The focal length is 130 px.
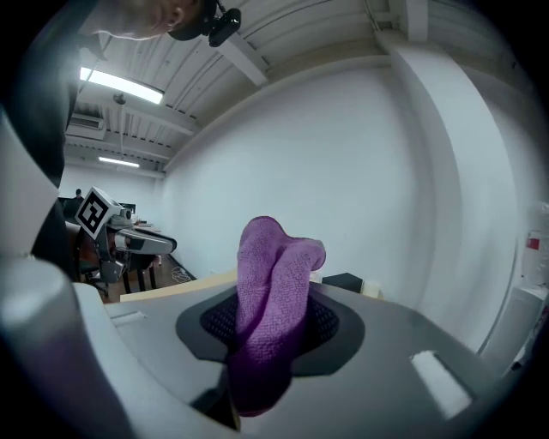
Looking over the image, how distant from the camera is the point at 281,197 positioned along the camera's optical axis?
1.049 metres

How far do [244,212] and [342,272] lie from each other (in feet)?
3.245

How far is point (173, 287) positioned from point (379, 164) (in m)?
1.455

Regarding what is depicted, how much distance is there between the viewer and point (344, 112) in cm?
78.6

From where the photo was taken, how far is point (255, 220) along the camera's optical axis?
0.361 feet

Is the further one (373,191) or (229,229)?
(229,229)

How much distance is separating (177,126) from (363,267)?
10.667ft

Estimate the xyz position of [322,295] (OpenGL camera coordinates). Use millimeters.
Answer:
(32, -50, -73)

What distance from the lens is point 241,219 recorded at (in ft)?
4.211

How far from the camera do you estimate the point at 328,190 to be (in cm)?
85.8

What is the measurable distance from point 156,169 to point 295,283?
560.5 centimetres

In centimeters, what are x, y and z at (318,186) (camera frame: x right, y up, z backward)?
(32.6, 22.3, -89.4)

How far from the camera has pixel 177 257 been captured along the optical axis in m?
2.367

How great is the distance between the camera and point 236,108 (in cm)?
145.1

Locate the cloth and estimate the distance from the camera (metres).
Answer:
[273, 292], 0.074 metres

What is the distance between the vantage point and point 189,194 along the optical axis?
203.3 cm

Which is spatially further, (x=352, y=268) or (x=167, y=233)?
(x=167, y=233)

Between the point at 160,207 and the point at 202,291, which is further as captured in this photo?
the point at 160,207
